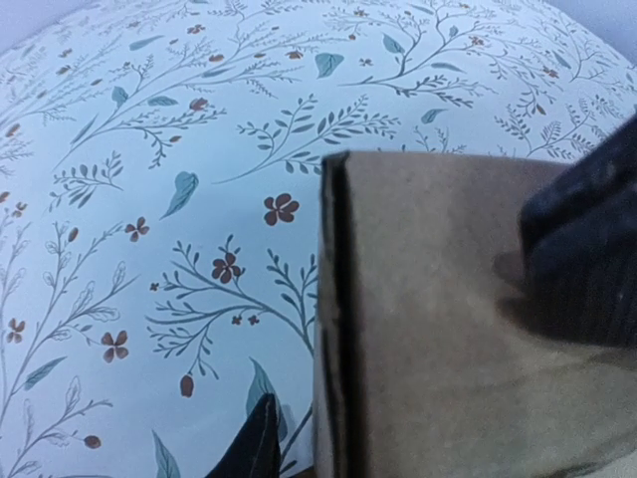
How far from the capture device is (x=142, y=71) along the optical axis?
20.8cm

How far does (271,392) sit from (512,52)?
322 millimetres

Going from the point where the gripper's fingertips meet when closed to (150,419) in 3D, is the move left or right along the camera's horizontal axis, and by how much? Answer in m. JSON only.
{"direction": "left", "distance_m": 0.062}

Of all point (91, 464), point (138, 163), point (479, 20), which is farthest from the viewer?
point (479, 20)

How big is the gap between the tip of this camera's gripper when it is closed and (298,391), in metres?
0.022

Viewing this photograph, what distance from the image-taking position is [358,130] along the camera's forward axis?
17.7 cm

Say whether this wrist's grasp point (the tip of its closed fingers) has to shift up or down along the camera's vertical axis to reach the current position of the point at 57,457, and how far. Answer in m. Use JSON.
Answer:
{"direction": "down", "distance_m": 0.040}

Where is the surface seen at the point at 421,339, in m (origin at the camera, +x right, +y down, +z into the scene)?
(0.012, 0.011, 0.035)

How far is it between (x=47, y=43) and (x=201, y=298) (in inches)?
14.55

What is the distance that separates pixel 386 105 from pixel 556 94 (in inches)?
6.44

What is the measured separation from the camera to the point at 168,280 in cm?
13.2

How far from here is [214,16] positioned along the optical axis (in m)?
0.251

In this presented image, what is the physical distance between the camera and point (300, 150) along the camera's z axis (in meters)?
0.168

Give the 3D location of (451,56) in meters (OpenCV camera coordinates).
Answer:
(0.106, -0.138, 0.226)

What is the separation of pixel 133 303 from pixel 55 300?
0.045m

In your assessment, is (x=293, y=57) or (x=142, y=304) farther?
(x=293, y=57)

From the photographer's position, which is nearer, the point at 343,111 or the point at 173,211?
the point at 173,211

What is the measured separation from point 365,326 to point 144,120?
0.647ft

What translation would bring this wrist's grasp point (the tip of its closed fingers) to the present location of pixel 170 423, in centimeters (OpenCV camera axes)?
(-5.4, 1.7, 1.2)

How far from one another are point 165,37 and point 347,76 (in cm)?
16.2

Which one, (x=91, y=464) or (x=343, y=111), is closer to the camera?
(x=91, y=464)

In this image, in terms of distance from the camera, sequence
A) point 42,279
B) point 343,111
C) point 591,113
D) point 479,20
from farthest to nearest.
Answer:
point 479,20
point 591,113
point 343,111
point 42,279

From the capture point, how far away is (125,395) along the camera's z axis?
108 millimetres

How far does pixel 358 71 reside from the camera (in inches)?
8.11

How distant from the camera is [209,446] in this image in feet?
0.333

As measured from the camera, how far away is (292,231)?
0.145 metres

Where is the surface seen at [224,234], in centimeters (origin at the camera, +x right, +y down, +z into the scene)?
(-3.9, 0.0, 14.4)
